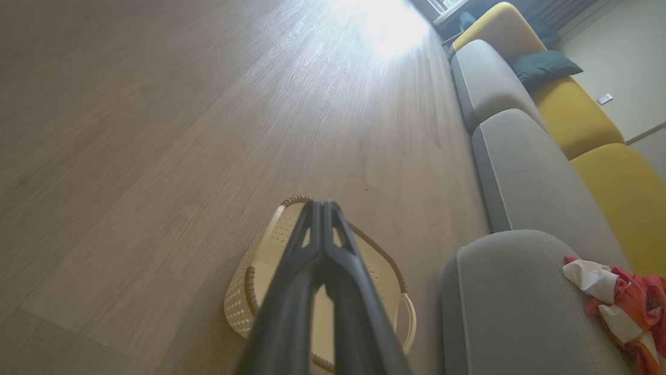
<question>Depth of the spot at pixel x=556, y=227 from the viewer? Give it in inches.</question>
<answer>42.0 inches.</answer>
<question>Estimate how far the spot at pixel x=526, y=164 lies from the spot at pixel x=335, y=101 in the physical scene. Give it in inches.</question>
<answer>About 37.5 inches, straight-line.</answer>
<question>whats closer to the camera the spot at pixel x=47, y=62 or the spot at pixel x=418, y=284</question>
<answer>That would be the spot at pixel x=47, y=62.</answer>
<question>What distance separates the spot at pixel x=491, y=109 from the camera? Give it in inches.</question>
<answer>It's roughly 70.4 inches from the lens.</answer>
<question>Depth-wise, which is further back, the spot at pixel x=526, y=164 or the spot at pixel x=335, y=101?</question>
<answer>Looks like the spot at pixel x=526, y=164.</answer>
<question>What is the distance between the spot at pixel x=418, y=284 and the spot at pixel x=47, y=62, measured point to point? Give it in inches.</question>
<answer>My estimate is 38.3 inches.</answer>
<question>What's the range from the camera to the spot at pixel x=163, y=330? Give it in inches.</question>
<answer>I'd estimate 16.7 inches.</answer>
